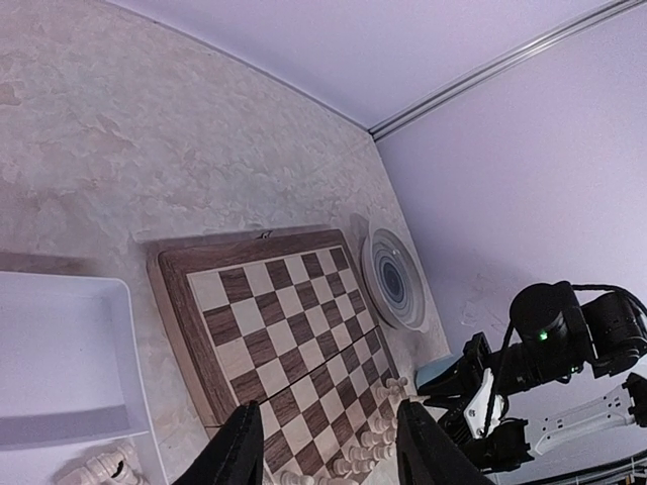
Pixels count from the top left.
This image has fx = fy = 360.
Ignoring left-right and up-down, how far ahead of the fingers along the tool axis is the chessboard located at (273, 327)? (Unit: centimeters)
19.6 cm.

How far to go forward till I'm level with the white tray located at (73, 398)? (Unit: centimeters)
5.5 cm.

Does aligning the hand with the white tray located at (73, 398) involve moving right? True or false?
False.

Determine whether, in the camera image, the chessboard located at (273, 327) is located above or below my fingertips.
Above.

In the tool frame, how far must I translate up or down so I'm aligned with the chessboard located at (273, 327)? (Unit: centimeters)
Down: 12.7 cm.

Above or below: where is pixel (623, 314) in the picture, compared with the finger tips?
Above.

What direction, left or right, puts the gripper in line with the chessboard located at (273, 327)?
Left.

